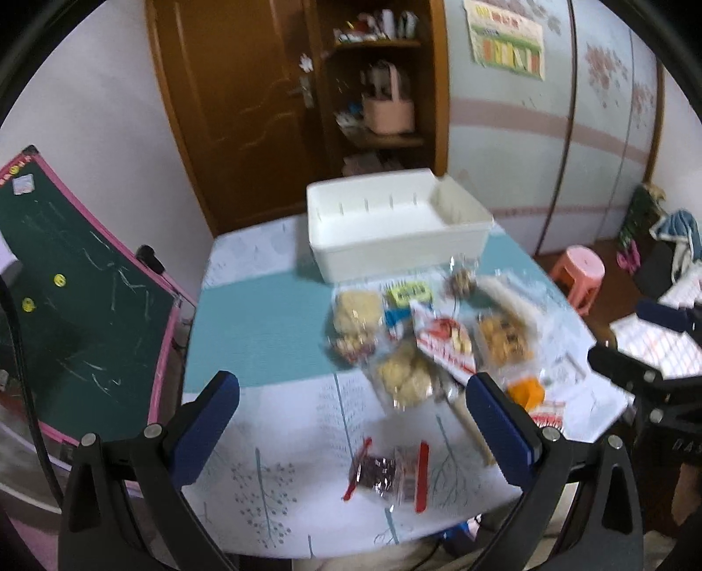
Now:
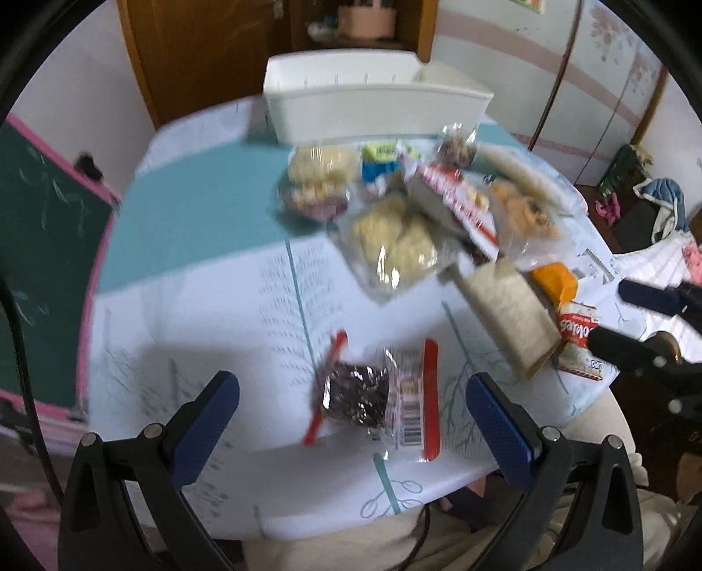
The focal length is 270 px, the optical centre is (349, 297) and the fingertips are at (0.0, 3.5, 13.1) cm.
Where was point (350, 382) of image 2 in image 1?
[372, 466]
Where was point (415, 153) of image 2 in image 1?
[427, 293]
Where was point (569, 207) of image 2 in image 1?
[543, 329]
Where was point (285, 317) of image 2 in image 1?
[334, 426]
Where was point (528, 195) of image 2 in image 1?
[511, 324]
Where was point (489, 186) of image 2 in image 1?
[479, 324]
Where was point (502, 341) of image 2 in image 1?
[476, 440]
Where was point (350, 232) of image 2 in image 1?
[376, 372]
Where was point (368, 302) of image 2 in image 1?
[387, 418]
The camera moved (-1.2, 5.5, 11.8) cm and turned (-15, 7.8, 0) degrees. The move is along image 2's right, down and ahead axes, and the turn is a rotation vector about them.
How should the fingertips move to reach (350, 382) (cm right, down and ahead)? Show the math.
Match in image 1: (372, 466)
Lens distortion: too large to triangulate
Depth: about 16.9 cm
Right of the camera = (x - centre x) * depth / focal length = (350 - 349) * 16.9 / 270 = 0.1 cm
Down from the camera = (y - centre y) * depth / focal length = (382 - 297) * 16.9 / 270 = 5.3 cm
Offset = (right, down, depth) - fingertips = (0.1, 5.3, 16.9) - (0.0, 3.5, 13.1) = (0.1, 1.8, 3.8) cm
Between the fingers? no
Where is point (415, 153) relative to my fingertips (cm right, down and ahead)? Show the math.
Match in image 1: (427, 293)
Lens distortion: too large to triangulate
Depth: about 26.8 cm
Right of the camera: about 7.5 cm
Down from the camera: about -16.3 cm
Offset = (right, down, depth) - fingertips = (7.5, -16.3, 26.8) - (0.0, 3.5, 13.1) = (7.5, -19.8, 13.7) cm
Between the fingers? no
